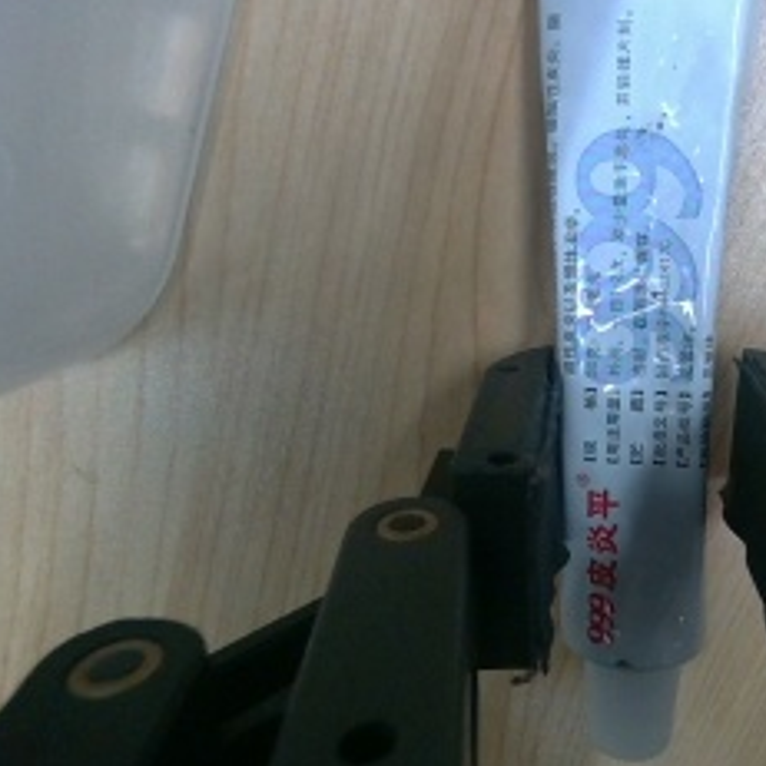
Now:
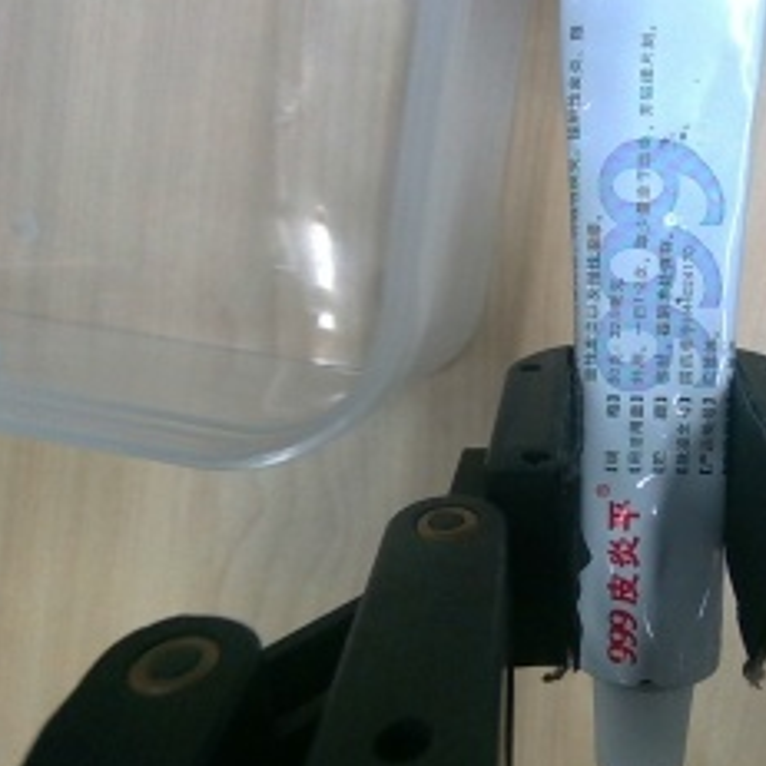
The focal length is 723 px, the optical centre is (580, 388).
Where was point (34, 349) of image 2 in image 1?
out of view
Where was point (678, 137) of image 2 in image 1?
moved
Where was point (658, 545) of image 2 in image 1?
moved
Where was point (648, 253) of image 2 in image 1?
moved
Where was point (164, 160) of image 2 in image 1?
out of view
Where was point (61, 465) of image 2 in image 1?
out of view
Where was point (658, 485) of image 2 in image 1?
moved
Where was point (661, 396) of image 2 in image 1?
moved
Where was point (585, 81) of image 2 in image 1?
moved
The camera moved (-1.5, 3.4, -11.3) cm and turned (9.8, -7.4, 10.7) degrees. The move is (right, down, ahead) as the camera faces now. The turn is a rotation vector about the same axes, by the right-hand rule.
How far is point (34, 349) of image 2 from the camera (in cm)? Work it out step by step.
Same point in image 1: out of view, so can't triangulate
Estimated depth ≈ 23.2 cm
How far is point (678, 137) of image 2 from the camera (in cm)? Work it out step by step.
Same point in image 1: it moved, so can't triangulate
Estimated depth ≈ 8.6 cm
